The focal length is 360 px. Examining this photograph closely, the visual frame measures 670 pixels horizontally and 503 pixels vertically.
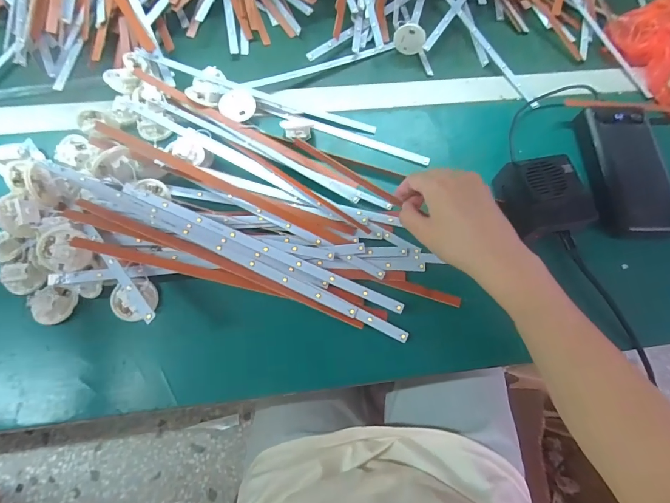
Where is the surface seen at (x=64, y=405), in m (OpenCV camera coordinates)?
(-0.227, 0.129, 0.300)

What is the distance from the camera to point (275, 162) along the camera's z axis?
38.0cm

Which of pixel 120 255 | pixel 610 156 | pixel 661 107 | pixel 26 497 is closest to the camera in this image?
pixel 120 255

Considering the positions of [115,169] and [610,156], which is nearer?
[115,169]

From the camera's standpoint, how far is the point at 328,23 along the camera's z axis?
452mm

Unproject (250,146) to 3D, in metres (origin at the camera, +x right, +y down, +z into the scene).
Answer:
(-0.091, -0.112, 0.382)

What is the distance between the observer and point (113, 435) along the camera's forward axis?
942 millimetres

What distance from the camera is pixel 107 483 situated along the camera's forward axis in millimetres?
883

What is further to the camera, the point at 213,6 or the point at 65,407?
the point at 213,6

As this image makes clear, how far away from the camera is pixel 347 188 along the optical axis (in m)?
0.376

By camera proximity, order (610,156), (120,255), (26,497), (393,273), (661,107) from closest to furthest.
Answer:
(120,255) → (393,273) → (610,156) → (661,107) → (26,497)

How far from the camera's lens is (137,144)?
0.345 m

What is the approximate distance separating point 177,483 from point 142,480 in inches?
3.54

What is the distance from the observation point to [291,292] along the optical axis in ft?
1.069

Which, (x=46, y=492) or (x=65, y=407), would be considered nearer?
(x=65, y=407)

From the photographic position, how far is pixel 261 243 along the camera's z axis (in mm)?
332

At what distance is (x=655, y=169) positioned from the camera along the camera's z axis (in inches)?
14.79

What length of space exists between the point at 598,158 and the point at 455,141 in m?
0.155

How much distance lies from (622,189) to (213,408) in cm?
101.0

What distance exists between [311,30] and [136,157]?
0.893 ft

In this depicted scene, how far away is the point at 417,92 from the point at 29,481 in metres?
1.223

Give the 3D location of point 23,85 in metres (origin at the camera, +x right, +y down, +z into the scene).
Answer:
(-0.364, -0.193, 0.417)

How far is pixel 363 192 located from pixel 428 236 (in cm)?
10.9
